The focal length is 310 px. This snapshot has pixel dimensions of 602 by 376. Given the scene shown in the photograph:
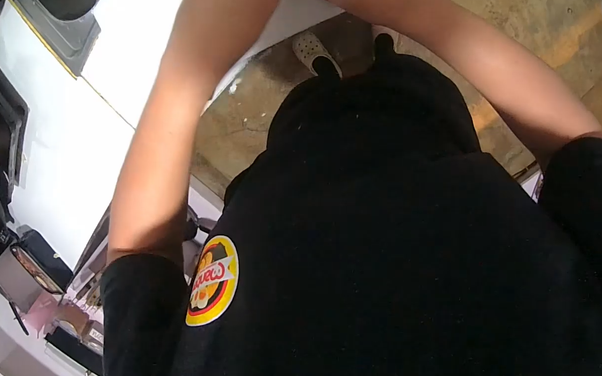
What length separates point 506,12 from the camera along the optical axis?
862mm

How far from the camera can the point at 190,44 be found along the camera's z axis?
17.6cm

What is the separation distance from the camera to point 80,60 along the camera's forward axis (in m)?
0.31

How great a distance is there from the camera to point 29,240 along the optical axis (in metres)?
0.56

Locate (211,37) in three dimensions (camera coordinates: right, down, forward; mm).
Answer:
(-58, -97, 175)

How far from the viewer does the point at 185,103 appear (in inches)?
7.66

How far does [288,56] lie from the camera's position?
44.47 inches

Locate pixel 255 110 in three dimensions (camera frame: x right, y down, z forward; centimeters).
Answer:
(-19.2, -33.1, 127.7)

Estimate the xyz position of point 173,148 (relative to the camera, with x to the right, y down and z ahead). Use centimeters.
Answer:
(-9.5, -2.8, 21.3)

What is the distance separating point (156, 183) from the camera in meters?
0.23

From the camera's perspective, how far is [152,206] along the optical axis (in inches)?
9.07

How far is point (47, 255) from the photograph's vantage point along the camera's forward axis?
1.952ft
